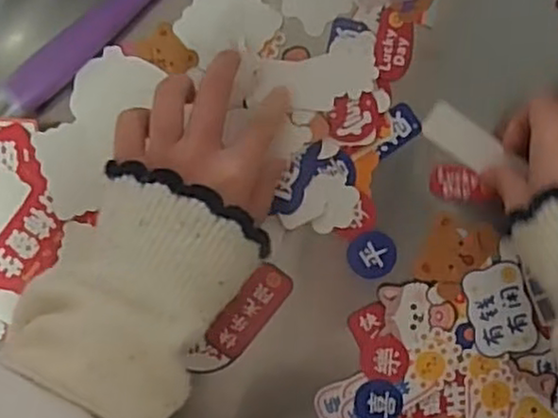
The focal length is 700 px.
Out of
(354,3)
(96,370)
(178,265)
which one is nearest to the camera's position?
(96,370)

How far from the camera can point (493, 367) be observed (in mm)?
410

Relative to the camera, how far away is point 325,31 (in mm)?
411

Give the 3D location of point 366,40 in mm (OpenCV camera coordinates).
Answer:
(52, -99, 407)

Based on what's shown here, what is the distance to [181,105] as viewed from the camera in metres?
0.354

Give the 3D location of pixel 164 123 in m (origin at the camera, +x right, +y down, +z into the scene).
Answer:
(-0.056, -0.043, 0.353)

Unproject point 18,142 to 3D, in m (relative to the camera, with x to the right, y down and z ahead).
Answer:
(-0.150, -0.038, 0.418)

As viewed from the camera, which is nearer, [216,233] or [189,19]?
[216,233]

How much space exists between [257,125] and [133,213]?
0.080 metres

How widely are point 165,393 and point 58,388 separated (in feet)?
0.158

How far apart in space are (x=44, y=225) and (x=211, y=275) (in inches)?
5.51

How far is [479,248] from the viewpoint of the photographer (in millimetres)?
411

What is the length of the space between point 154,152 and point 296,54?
0.375 ft

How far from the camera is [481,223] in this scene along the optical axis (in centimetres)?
41.0

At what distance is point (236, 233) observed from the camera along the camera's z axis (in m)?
0.342

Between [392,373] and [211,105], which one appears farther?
[392,373]

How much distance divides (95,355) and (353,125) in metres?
0.198

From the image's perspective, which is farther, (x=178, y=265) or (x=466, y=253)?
(x=466, y=253)

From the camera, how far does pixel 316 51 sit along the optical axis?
0.413 m

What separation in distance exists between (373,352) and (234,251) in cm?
12.8

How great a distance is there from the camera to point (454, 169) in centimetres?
41.2

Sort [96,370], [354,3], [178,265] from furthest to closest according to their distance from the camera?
1. [354,3]
2. [178,265]
3. [96,370]

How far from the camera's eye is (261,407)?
578mm
